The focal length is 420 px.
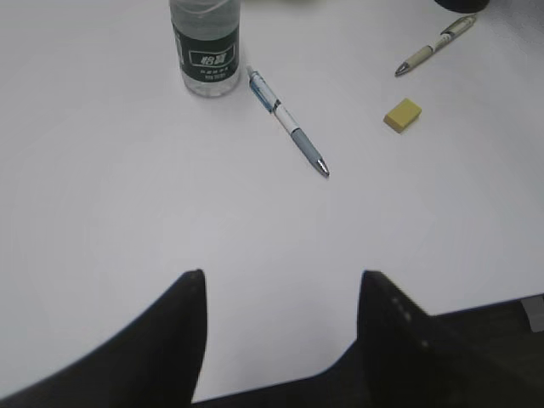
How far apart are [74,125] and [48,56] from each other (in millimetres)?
96

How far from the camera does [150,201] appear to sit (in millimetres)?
366

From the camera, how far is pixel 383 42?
47.6 centimetres

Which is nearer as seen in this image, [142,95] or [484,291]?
[484,291]

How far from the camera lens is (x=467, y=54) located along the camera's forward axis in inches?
18.72

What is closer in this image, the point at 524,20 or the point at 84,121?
the point at 84,121

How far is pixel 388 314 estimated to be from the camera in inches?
3.64

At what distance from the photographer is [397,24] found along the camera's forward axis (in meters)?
0.492

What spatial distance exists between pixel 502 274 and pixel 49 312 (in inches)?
14.34

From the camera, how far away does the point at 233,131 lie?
1.334ft

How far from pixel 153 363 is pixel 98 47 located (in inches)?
17.46

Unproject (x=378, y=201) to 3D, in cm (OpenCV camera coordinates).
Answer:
(9.6, 1.2, 38.0)

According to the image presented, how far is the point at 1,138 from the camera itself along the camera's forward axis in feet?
1.269

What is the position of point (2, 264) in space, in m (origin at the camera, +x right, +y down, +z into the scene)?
(-0.213, 0.060, 0.333)

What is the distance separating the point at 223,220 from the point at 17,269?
6.48 inches

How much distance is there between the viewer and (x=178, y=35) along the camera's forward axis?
13.75 inches

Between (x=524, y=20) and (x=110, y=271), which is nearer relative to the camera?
(x=110, y=271)
